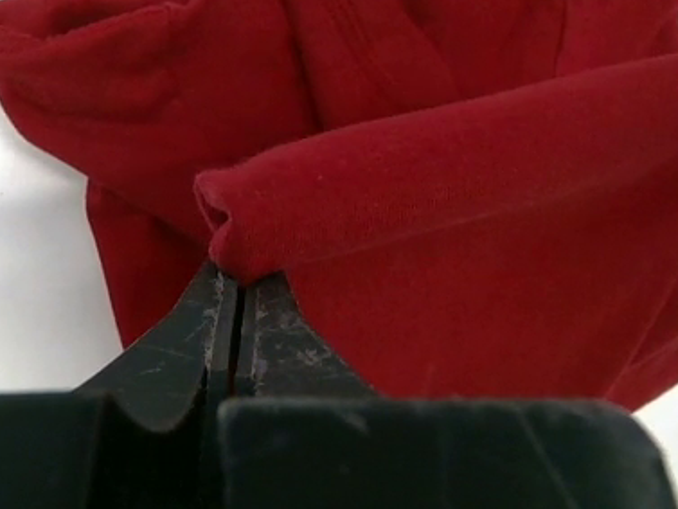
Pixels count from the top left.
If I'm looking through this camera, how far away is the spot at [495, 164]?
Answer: 15.7 centimetres
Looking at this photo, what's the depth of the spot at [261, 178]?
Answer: 13.2 centimetres
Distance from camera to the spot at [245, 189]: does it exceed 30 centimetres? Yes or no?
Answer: no
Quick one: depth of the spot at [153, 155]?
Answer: 22.1 centimetres
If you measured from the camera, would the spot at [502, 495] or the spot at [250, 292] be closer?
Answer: the spot at [502, 495]
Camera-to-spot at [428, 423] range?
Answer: 3.5 centimetres
